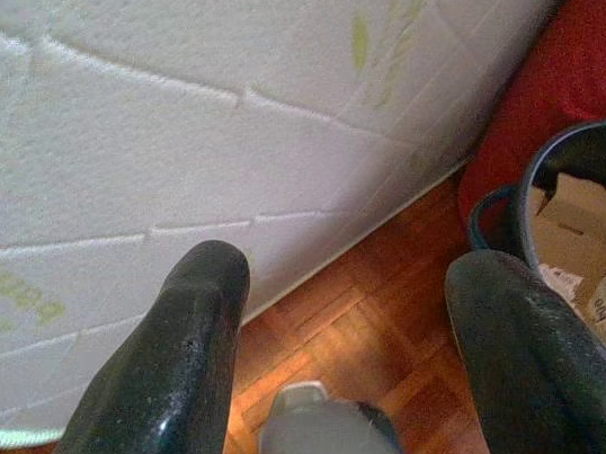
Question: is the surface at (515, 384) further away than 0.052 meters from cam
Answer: yes

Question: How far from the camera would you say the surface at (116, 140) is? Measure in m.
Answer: approximately 0.193 meters

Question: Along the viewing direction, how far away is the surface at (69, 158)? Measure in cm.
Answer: approximately 18.4 centimeters

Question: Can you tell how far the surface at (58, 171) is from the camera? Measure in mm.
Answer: approximately 186 millimeters

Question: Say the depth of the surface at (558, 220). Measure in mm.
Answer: approximately 502 millimeters

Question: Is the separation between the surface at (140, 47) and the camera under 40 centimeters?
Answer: yes

